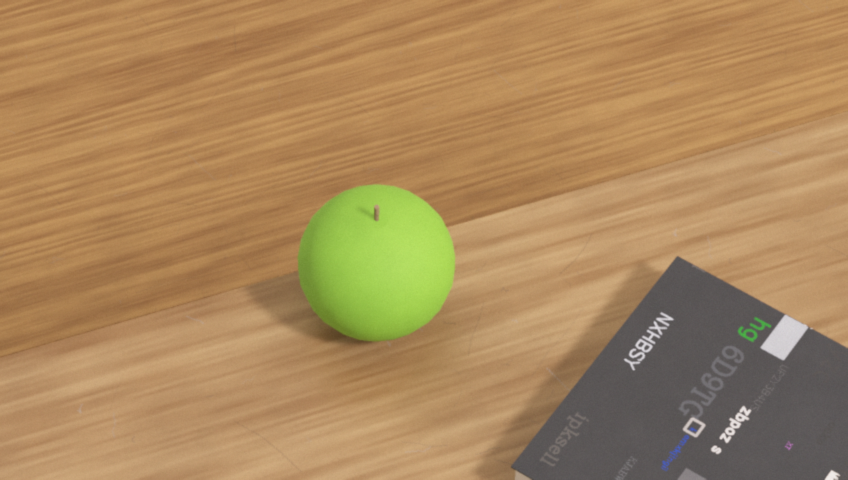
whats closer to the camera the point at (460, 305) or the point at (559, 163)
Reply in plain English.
The closer one is the point at (460, 305).
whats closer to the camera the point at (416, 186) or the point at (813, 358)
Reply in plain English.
The closer one is the point at (813, 358).
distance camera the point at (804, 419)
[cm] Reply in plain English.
Around 147 centimetres.
